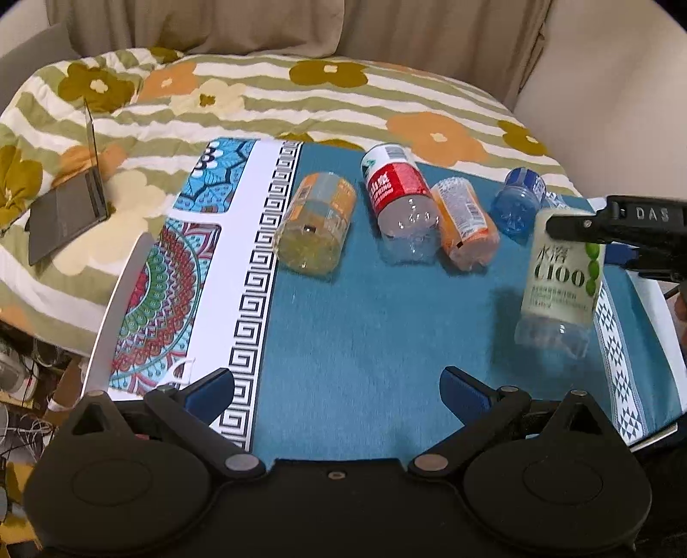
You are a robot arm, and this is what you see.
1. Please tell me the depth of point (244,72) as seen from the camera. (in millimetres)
848
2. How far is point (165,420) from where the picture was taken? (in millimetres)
74
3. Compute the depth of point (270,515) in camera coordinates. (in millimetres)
46
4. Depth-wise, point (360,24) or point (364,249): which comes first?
point (364,249)
